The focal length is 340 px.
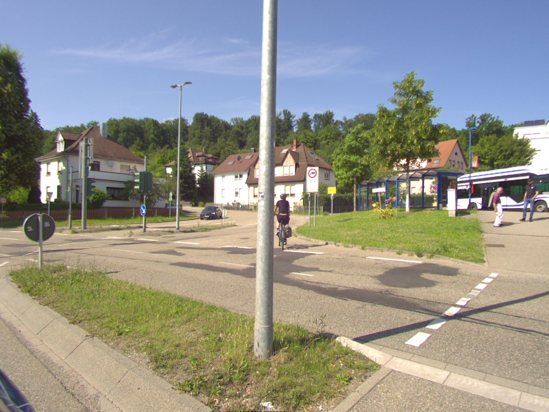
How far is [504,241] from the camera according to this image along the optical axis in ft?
35.4

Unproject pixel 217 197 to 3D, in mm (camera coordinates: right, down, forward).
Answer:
(-10746, -1495, 64126)

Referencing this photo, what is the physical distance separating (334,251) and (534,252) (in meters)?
5.15

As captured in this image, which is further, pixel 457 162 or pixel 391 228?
pixel 457 162

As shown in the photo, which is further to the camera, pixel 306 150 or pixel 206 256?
pixel 306 150

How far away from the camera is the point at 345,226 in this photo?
56.6 feet

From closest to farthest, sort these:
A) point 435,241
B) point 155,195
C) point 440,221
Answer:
point 435,241, point 440,221, point 155,195

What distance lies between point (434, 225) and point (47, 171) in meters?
47.2

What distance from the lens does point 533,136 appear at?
4528 centimetres

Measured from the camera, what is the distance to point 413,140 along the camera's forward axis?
19.7m

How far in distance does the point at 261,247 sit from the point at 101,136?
141 ft

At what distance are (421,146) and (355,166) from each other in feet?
29.4

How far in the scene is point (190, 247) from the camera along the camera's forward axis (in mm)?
12806

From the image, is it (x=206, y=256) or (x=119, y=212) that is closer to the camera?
(x=206, y=256)

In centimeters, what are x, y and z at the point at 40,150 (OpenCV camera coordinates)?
(-2344, -540, 3374)

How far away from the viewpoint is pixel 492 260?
8.60 metres

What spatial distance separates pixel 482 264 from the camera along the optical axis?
813cm

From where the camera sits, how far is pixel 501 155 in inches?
1525

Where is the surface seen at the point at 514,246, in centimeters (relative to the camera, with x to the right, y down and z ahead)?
(681, 113, 989)

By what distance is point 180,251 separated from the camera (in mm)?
11786

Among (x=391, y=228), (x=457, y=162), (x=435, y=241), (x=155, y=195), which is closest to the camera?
(x=435, y=241)

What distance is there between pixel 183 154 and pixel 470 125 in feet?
200

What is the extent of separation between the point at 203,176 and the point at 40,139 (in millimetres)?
44884
